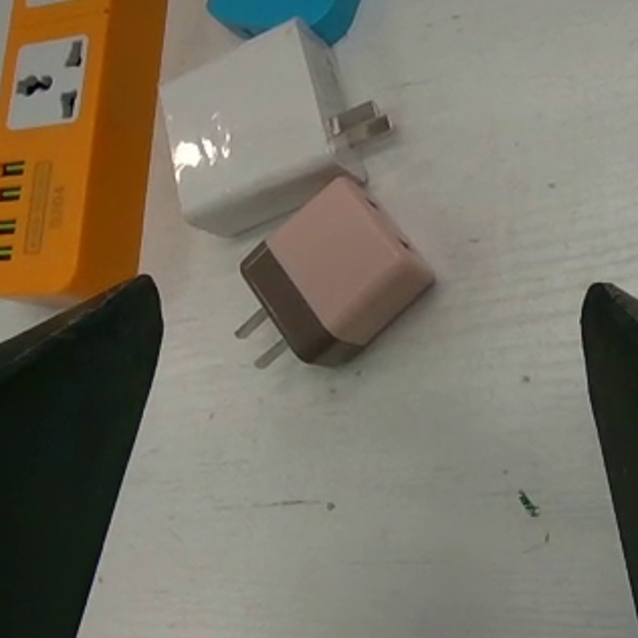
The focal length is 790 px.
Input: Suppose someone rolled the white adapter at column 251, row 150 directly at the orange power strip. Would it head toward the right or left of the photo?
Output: left
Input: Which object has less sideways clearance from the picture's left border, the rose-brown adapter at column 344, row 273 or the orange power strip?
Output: the orange power strip
